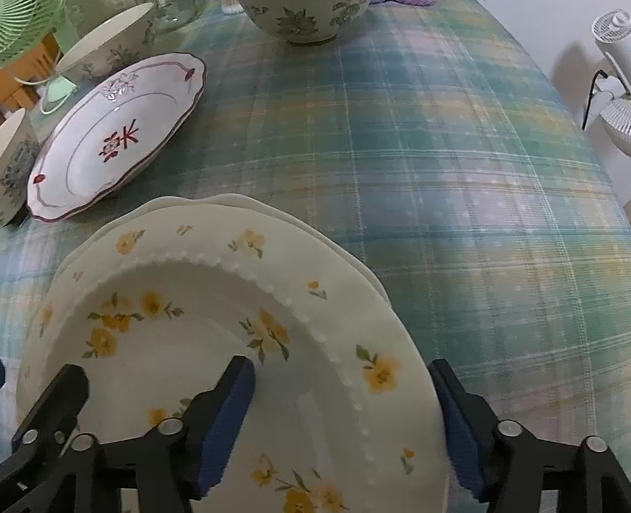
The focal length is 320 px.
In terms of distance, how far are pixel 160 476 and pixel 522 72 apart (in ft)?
1.203

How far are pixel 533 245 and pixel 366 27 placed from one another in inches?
10.34

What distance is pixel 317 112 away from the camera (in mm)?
207

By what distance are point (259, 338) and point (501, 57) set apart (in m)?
0.328

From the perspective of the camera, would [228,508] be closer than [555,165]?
Yes

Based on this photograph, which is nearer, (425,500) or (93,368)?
(425,500)

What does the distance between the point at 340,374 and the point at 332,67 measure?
9.22 inches

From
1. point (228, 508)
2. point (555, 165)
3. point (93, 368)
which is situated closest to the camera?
point (228, 508)

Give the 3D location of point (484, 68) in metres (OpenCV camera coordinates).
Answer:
(0.146, -0.173, 0.223)

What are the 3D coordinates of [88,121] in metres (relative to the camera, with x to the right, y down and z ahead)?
(-0.218, -0.132, 0.229)

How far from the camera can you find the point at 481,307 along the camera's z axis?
0.460 ft

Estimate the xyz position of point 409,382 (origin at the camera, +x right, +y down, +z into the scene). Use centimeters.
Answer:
(2.9, 4.0, 9.2)

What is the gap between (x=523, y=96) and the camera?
20.5 centimetres

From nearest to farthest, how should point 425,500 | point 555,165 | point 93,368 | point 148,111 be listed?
1. point 425,500
2. point 93,368
3. point 555,165
4. point 148,111

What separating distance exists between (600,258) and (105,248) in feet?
0.913

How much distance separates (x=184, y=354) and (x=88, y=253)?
0.072 m

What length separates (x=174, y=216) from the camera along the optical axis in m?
0.132

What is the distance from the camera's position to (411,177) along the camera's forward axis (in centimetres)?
17.5

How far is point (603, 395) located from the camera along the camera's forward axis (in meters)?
0.109

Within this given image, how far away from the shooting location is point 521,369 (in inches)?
4.91

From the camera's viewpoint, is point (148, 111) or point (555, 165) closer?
point (555, 165)

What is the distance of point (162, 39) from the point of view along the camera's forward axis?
0.317 metres

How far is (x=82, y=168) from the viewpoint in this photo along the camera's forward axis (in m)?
0.213
